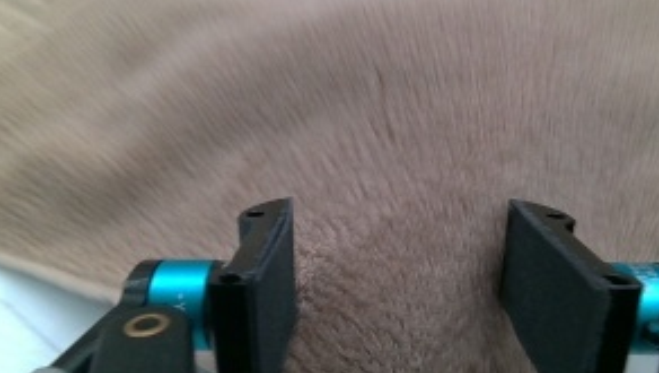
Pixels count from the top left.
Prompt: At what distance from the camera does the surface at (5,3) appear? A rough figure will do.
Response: Roughly 0.23 m.

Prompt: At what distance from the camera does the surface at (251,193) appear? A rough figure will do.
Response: Roughly 0.15 m.

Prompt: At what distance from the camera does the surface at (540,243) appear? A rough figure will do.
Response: Roughly 0.09 m.

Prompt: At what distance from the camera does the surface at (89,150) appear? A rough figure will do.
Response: Roughly 0.18 m.

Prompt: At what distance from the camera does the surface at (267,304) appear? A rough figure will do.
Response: Roughly 0.08 m.

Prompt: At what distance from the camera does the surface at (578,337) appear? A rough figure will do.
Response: Roughly 0.07 m.

